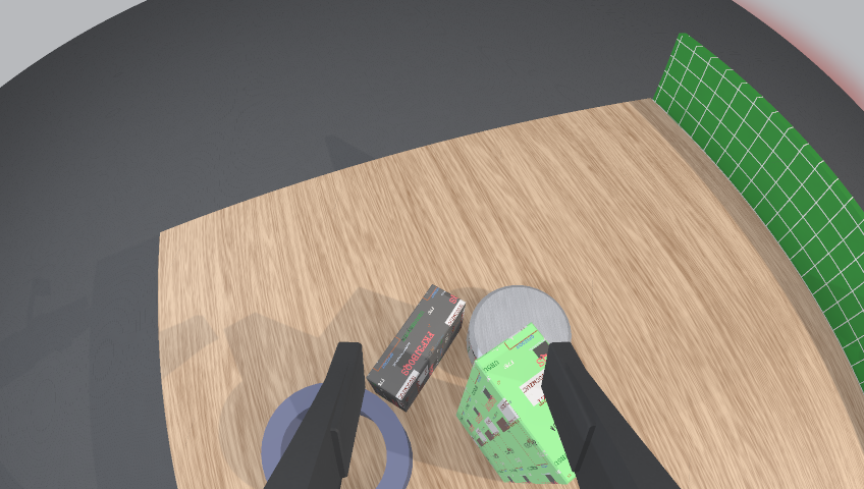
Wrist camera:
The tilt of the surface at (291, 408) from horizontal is 0°.
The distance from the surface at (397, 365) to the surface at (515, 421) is 5.0 inches.
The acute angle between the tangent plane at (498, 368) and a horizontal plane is 0°.
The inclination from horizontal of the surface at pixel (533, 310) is 0°.
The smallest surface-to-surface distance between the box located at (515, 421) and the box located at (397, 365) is 1.4 inches.
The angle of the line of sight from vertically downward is 33°.
